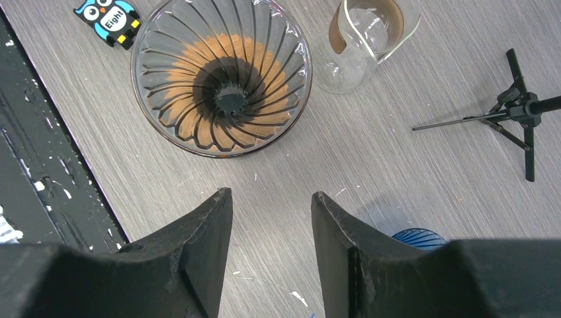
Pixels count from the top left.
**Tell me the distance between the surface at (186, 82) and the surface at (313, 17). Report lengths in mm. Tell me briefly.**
Roughly 249 millimetres in a straight line.

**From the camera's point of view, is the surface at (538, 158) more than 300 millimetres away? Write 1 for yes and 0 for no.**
1

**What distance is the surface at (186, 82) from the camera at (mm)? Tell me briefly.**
Somewhere near 216 millimetres.

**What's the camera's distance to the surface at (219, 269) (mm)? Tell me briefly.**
Maybe 118 millimetres.

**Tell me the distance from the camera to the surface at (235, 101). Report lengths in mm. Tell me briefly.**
Depth: 239 millimetres.

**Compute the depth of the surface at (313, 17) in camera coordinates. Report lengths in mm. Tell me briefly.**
387 millimetres.

